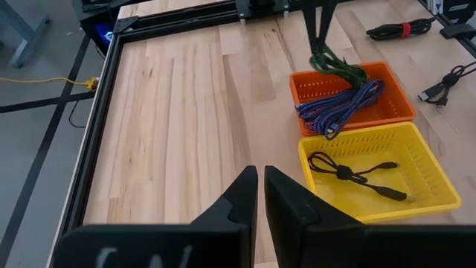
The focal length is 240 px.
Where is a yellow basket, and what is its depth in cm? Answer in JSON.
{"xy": [364, 147], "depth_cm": 34.5}
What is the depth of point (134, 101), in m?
0.498
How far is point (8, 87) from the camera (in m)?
1.933
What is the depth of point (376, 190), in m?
0.315
